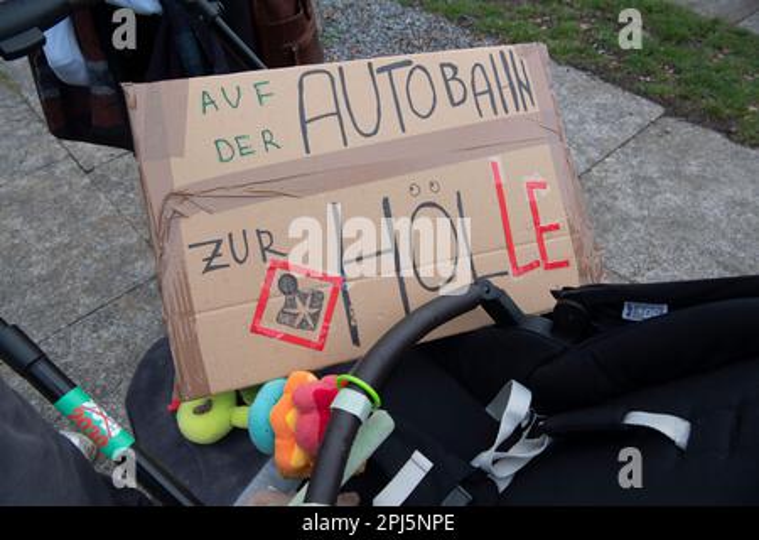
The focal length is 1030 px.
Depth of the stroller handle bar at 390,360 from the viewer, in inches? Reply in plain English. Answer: The stroller handle bar at 390,360 appears at a camera distance of 39.0 in.
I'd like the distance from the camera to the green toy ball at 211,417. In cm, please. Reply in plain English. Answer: The depth of the green toy ball at 211,417 is 110.3 cm.
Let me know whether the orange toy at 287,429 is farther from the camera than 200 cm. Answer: No
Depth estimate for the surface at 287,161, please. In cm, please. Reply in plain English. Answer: The surface at 287,161 is at a depth of 113.0 cm.
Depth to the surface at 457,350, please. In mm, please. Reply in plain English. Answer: The surface at 457,350 sits 1152 mm from the camera.
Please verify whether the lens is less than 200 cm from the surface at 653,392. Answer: Yes
